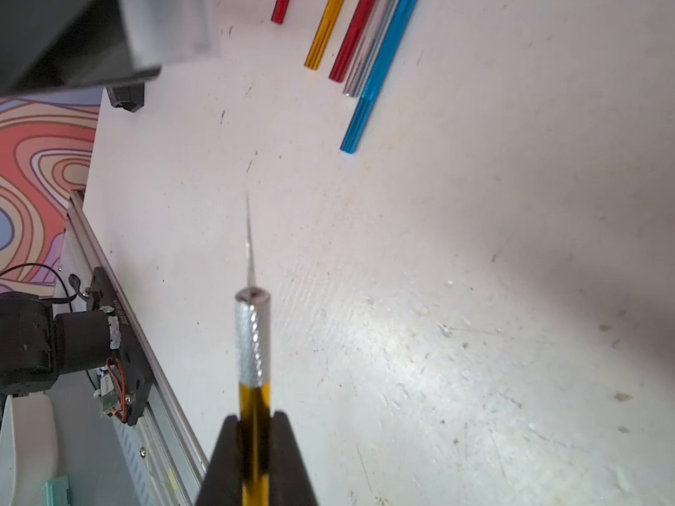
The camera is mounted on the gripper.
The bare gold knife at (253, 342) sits 7.9 centimetres from the camera.
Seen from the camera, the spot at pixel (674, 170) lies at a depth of 14.1 centimetres.
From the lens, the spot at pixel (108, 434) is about 42.5 centimetres away.
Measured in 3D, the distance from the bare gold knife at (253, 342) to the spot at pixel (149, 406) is 36.3 centimetres.
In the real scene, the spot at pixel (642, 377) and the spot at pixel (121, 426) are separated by 46.1 centimetres, point to point.
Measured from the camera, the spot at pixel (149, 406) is 36.3 centimetres away.
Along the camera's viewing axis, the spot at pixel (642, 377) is 14.6 centimetres out.
